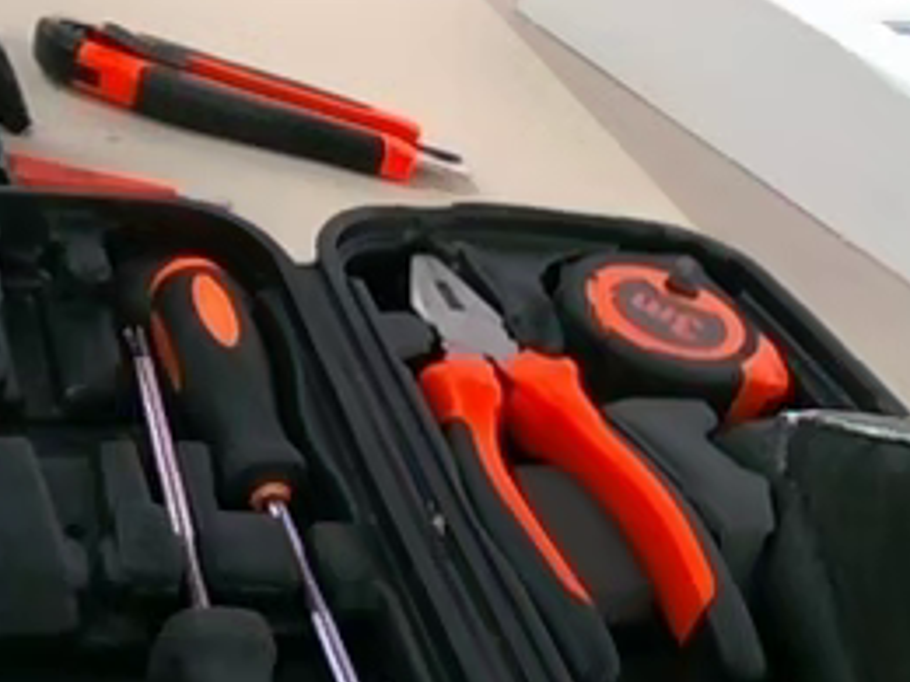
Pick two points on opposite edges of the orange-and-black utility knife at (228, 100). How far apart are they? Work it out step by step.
True span ≈ 15.0 cm
Endpoints: (36, 43), (455, 168)
Span in pixels = √((455 − 36)² + (168 − 43)²) = 437 px
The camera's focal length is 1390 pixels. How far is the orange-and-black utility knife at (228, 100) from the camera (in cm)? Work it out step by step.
Depth = focal length × true span / span in pixels = 1390 × 15.0 / 437 = 47.7 cm
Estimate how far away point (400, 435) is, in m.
0.305
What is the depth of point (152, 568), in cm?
26.3
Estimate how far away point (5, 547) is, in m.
0.260
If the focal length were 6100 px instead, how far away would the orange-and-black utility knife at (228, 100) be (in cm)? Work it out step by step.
Depth = focal length × true span / span in pixels = 6100 × 15.0 / 437 = 209.4 cm
